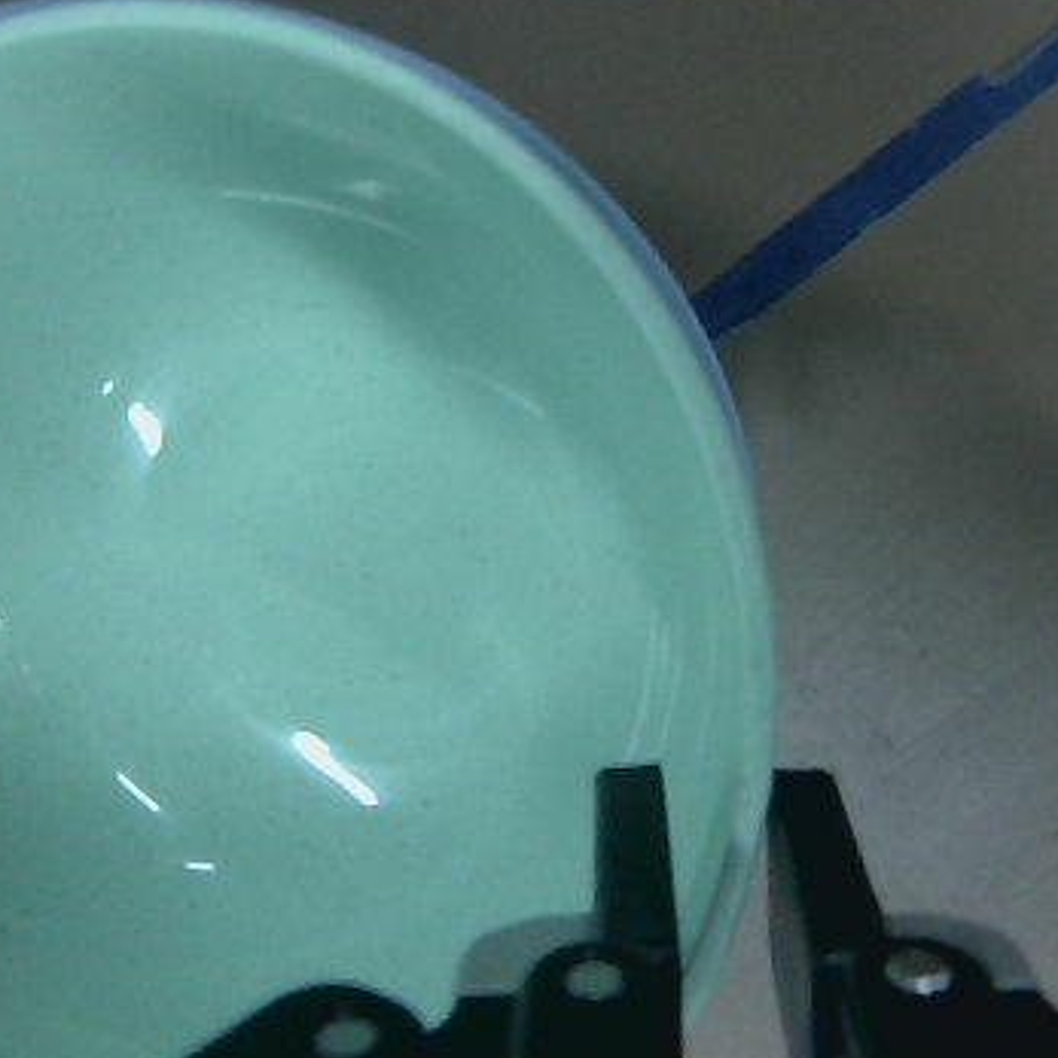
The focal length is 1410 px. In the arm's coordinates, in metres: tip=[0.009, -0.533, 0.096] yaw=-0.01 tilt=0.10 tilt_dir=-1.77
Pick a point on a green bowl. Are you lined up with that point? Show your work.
Green bowl: pixel (187, 492)
Where the gripper would land: (715, 860)
Gap right in the image ≈ -0.084 m
Gap up in the image ≈ 0.018 m
Image right, in the arm's axes = (cos(yaw), sin(yaw)) = (cos(-0.01), sin(-0.01)) = (1.000, -0.010)
Image up, in the arm's axes = (-sin(yaw), cos(yaw)) = (0.010, 1.000)
Move = gap right * image right + gap up * image up = -0.084 * (1.000, -0.010) + 0.018 * (0.010, 1.000) = (-0.084, 0.019) m
Target = tip + move = (0.009, -0.533) + (-0.084, 0.019) = (-0.075, -0.514) m
Length of the move = sqrt((-0.084)^2 + 0.019^2) = 0.086 m
Lined up (within 0.02 m)? 0.086 >= 0.02, so no
